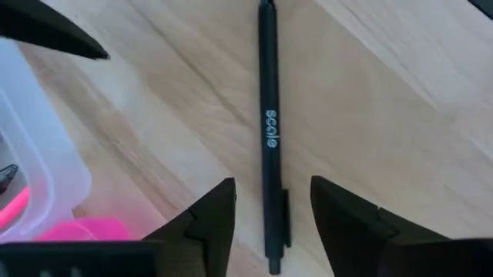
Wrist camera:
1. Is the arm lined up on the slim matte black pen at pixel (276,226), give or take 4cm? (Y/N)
Y
